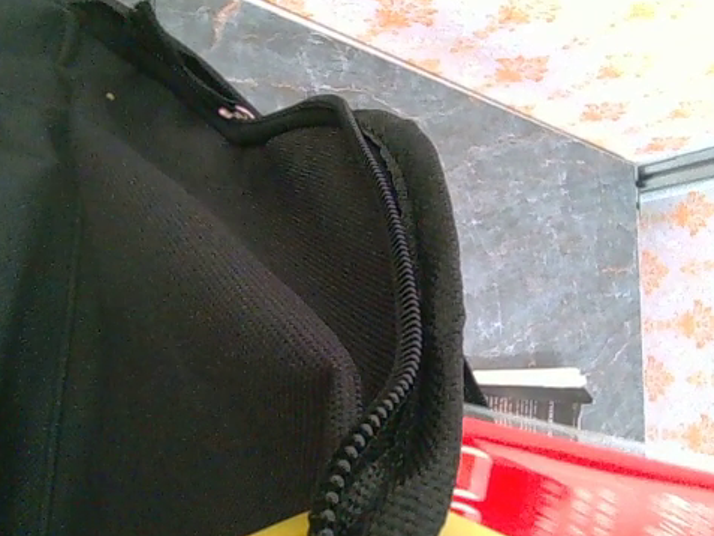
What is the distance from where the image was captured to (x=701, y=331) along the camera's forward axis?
732 millimetres

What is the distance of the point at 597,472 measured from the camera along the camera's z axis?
165 mm

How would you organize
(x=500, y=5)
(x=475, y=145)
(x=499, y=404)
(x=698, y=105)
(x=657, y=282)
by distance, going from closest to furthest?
(x=500, y=5), (x=499, y=404), (x=475, y=145), (x=698, y=105), (x=657, y=282)

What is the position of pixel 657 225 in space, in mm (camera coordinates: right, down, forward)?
(403, -57, 794)

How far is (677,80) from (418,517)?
2.008 ft

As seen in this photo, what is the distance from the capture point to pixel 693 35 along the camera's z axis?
492 millimetres

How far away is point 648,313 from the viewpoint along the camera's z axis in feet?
2.583

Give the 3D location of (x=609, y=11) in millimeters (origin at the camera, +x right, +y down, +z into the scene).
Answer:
(193, -195, 459)

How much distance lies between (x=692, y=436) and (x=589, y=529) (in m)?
0.675

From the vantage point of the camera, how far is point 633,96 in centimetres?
59.8

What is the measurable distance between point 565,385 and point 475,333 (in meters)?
0.112

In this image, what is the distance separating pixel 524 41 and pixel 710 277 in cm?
43.1

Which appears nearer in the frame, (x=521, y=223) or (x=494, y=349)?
(x=494, y=349)

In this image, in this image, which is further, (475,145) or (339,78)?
(475,145)

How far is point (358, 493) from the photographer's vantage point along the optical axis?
0.074 meters

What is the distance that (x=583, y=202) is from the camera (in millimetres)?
658

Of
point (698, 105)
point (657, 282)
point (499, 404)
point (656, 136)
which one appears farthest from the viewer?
point (657, 282)

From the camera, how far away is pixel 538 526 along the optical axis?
162mm

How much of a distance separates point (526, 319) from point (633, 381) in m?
0.216

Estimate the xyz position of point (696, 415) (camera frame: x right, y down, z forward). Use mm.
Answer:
(420, 182, 720)

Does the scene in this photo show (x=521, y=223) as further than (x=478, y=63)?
Yes

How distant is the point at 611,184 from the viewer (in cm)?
70.3

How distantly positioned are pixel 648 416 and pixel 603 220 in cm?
28.0
